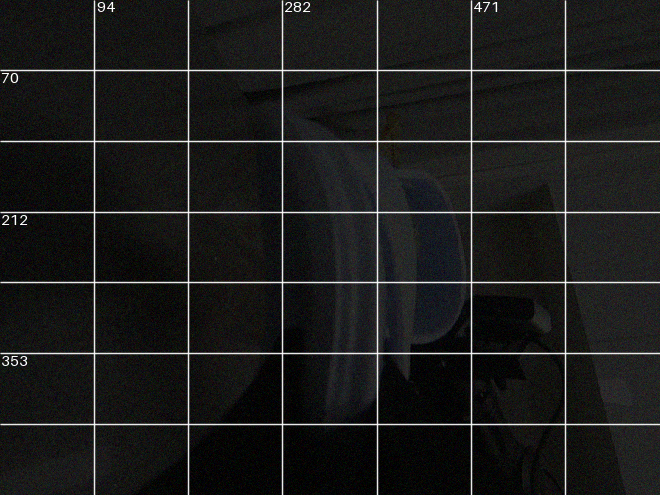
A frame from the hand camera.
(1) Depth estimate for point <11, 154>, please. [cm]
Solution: Approx. 31.8 centimeters
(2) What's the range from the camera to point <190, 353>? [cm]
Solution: Approx. 54.4 centimeters
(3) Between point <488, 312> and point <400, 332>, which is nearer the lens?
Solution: Point <400, 332>
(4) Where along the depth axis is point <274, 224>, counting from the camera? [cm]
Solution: Approx. 12.0 centimeters
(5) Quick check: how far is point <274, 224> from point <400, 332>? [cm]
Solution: Approx. 4.3 centimeters
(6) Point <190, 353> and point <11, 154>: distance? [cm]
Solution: Approx. 29.2 centimeters
